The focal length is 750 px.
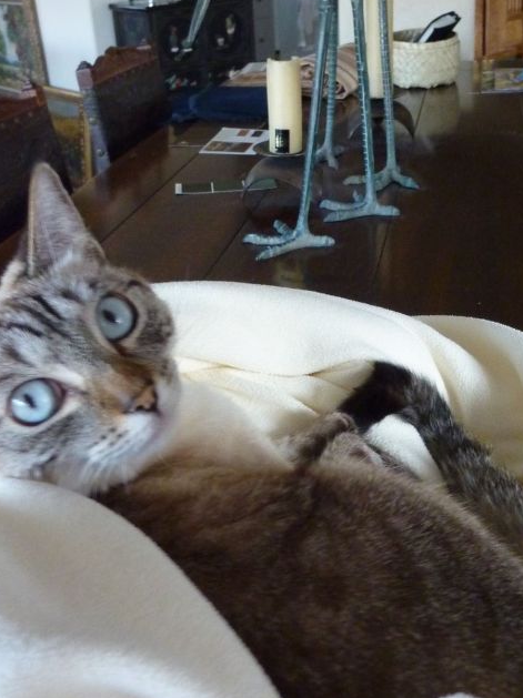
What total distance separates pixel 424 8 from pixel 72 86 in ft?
7.36

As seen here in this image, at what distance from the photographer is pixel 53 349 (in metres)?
0.63

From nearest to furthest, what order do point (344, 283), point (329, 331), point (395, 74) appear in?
point (329, 331) < point (344, 283) < point (395, 74)

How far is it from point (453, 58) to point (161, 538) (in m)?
1.75

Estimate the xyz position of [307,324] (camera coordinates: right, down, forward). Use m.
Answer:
(0.05, -0.03, 0.76)

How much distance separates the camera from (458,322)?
819 millimetres

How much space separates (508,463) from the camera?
752mm

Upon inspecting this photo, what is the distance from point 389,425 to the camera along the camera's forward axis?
2.40ft

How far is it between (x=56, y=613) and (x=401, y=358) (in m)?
0.42

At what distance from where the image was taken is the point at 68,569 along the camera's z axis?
45 centimetres

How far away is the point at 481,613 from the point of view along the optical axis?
534 millimetres

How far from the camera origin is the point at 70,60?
3882 mm

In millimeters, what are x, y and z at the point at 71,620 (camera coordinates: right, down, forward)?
(-100, 143, 415)

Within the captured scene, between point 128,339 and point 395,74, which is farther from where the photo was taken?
point 395,74

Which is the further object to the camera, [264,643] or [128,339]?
[128,339]

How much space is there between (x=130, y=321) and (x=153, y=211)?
68cm

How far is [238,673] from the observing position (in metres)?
0.43

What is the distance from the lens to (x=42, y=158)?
5.00 feet

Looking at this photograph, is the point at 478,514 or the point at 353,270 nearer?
the point at 478,514

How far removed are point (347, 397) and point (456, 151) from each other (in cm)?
93

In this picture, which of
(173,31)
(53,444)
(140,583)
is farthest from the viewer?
(173,31)

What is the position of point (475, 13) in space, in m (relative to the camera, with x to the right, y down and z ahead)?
(0.80, -1.25, 2.68)

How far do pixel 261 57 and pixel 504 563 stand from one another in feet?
17.0
